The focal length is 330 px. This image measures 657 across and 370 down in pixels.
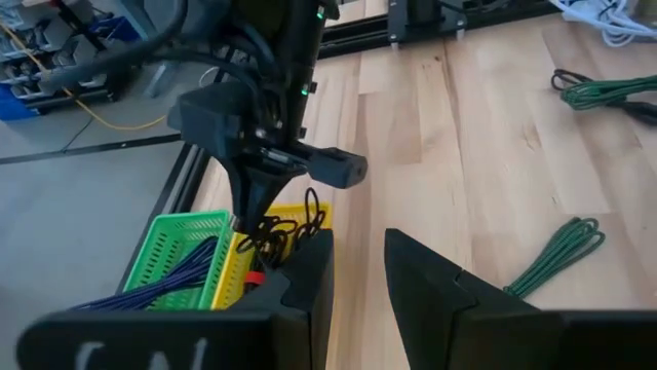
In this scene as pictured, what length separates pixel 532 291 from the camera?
12.15 inches

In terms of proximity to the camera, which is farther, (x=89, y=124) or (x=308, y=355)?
(x=89, y=124)

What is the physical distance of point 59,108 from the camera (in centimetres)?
282.5

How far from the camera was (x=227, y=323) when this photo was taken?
0.035 m

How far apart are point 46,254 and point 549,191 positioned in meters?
2.377

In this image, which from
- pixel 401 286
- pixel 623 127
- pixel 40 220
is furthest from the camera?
pixel 40 220

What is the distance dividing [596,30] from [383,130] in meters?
0.334

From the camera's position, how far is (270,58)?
232mm

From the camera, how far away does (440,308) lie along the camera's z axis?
2.53 inches

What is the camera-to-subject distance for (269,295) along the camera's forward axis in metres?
0.065

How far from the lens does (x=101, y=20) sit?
9.092 feet

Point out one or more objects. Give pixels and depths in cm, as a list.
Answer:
- yellow basket (241,262): 37.1 cm

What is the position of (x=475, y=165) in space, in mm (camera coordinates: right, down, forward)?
(175, -27, 401)

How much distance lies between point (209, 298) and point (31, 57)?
3.040 metres

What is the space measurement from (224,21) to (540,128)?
381 mm

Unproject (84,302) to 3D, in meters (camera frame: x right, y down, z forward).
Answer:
(-1.169, 0.542, 1.560)

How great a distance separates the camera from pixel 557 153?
0.380 metres

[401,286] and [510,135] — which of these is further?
[510,135]
